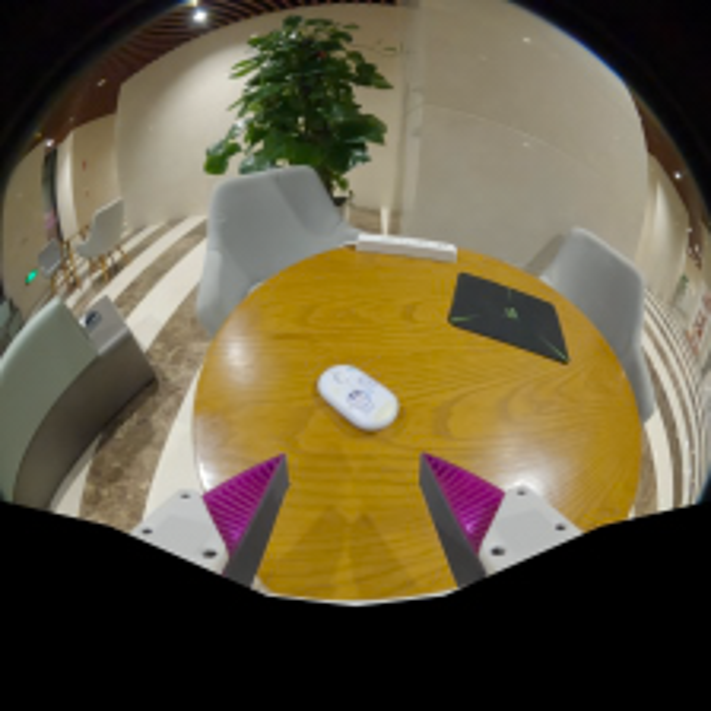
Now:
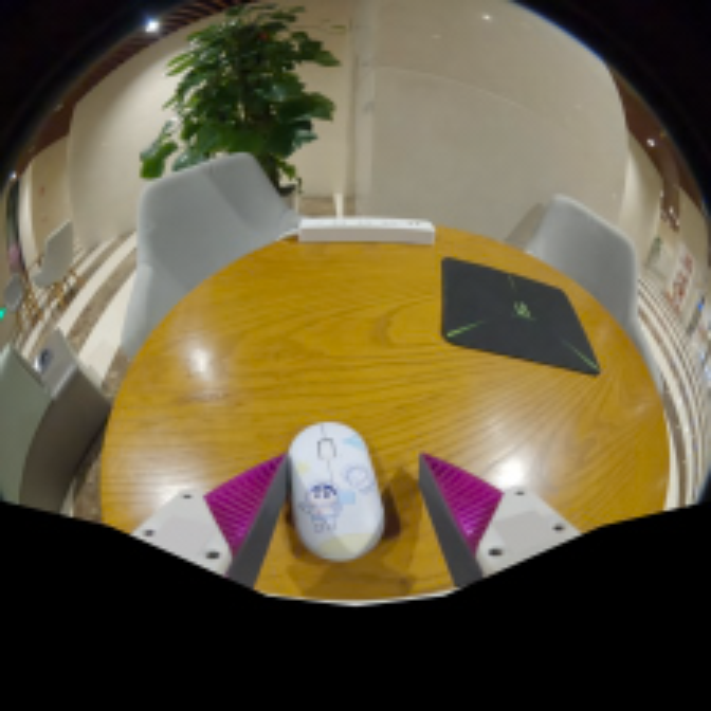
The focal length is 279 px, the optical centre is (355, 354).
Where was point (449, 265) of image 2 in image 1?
[463, 277]
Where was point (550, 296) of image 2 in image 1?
[539, 307]
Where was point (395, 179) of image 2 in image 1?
[434, 205]
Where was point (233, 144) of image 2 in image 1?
[295, 155]
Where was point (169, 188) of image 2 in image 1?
[240, 188]
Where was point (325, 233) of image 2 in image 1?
[376, 246]
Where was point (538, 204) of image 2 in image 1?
[558, 235]
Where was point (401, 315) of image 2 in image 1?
[422, 306]
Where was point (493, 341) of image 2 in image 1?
[483, 328]
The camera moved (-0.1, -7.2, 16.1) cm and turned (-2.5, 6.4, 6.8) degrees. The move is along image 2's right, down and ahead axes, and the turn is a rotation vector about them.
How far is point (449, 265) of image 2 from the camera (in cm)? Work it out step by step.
Same point in image 1: (463, 277)
Lens distortion: too large to triangulate
Depth ~ 40.4 cm
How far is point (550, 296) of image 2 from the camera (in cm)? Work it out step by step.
Same point in image 1: (539, 307)
Lens distortion: too large to triangulate
Depth ~ 37.2 cm
